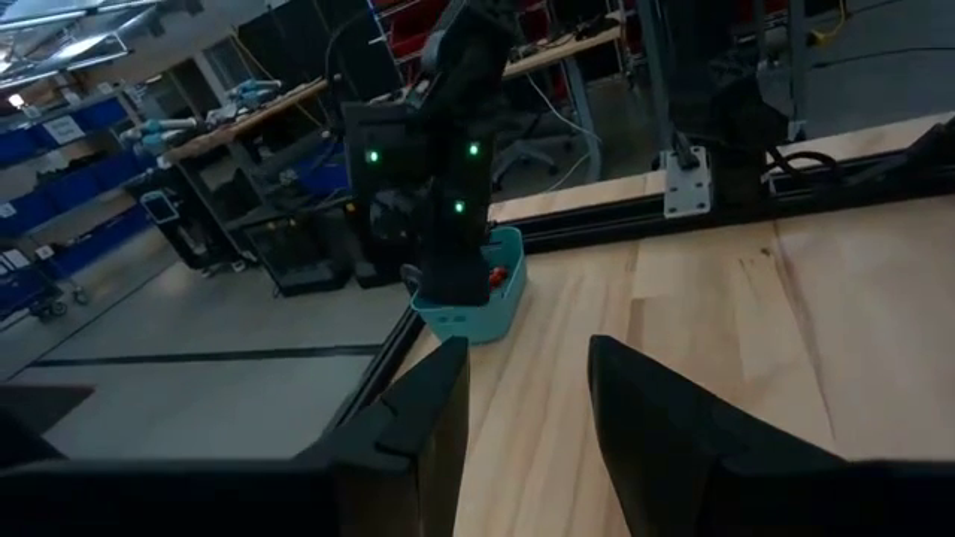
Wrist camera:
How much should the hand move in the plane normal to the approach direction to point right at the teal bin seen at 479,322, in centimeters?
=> Go 1.3cm to the left and 16.5cm down.
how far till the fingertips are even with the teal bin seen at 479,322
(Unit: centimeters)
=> Something like 35.9cm.
